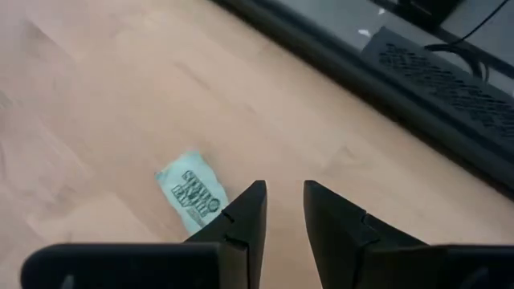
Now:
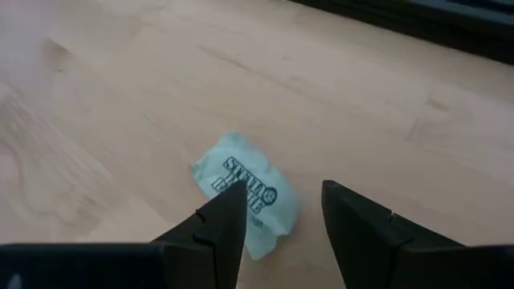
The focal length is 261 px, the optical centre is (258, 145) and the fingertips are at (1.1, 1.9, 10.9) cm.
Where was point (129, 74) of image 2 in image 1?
[108, 75]
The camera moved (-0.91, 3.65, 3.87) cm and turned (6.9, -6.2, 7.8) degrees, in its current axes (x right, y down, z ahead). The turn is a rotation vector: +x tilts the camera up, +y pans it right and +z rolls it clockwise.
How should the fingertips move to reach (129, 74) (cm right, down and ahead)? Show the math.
In image 1: (108, 75)
Lens distortion: small
With the camera's turn undone = (108, 75) rotated by (-6.9, 6.2, -7.8) degrees = (141, 128)
Parallax in y = 128 - 74 = 54 px
Pixels from centre = 128 - 145 = -17 px
Depth = (focal length * move down - pixels from centre * move ahead) / parallax = (261 * 3.65 - (-17) * 3.87) / 54 = (952.65 - (-65.79)) / 54 = 1018.44 / 54 = 18.9 cm
Right of the camera = (x - centre x) * depth / focal length = (129 - 258) * 18.9 / 261 = -9.3 cm
Down from the camera = (y - centre y) * depth / focal length = (74 - 145) * 18.9 / 261 = -5.1 cm
From the fingertips = (right, down, depth) - fingertips = (-9.3, -5.1, 18.9) - (1.1, 1.9, 10.9) = (-10.4, -7.0, 8.0) cm
Is that point where the fingertips would close? no
